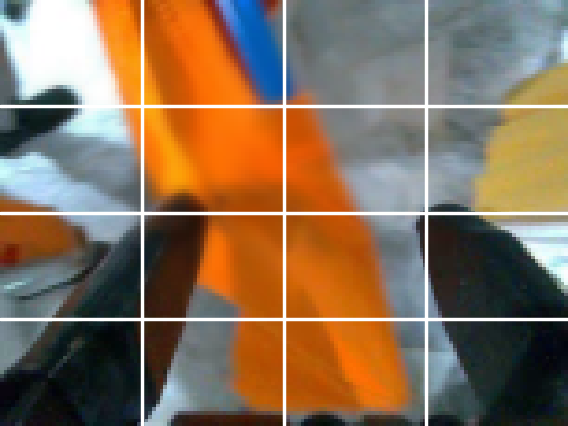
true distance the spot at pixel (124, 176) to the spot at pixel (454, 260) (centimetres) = 77.5
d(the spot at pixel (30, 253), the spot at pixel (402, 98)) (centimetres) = 93.9
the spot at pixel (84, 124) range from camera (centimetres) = 74.2
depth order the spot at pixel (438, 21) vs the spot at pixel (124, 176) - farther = spot at pixel (438, 21)
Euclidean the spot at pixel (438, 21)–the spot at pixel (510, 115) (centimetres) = 36.9
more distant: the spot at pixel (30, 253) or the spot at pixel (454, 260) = spot at pixel (30, 253)
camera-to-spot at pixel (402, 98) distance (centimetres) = 100.0
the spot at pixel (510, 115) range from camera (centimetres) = 93.0
